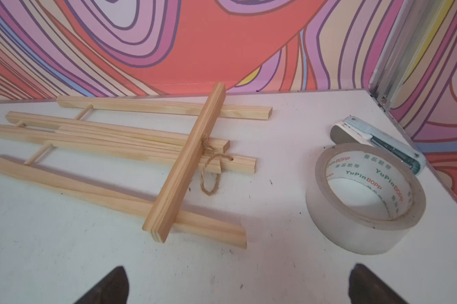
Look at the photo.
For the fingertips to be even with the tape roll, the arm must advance 14.6 cm.
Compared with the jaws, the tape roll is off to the right.
